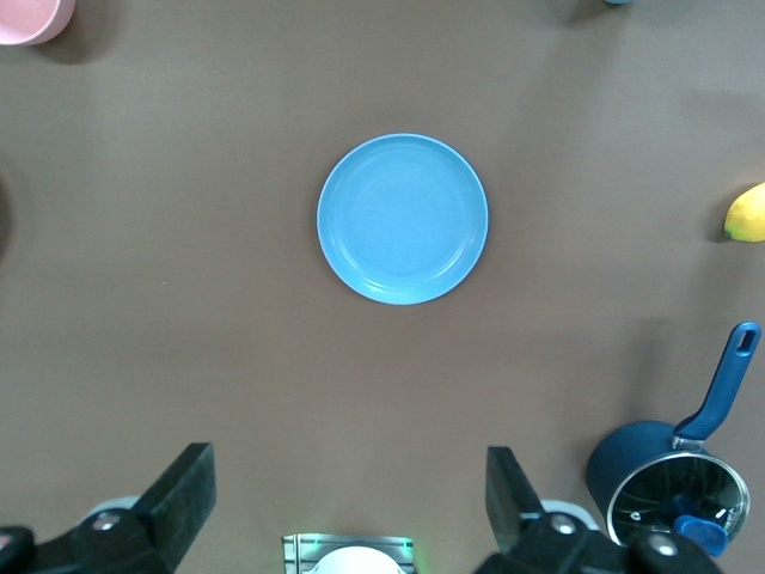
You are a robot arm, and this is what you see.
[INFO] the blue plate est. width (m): 0.200
